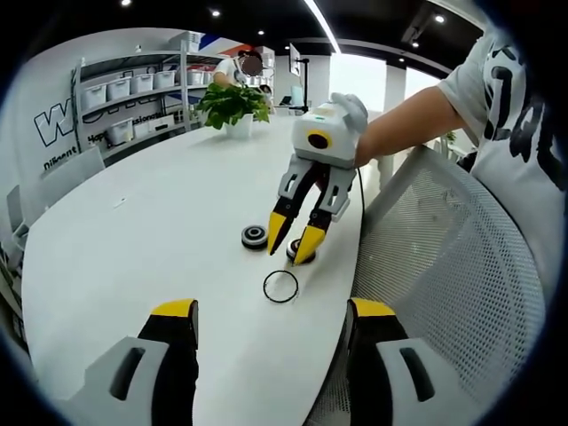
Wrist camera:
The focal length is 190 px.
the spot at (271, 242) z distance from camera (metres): 0.2
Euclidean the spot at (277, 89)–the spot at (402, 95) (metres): 3.5
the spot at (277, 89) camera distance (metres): 4.2
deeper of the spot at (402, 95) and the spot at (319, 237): spot at (402, 95)
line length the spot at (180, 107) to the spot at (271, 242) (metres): 3.0
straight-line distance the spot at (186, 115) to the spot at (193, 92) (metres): 0.6
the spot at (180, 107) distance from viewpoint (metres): 2.2
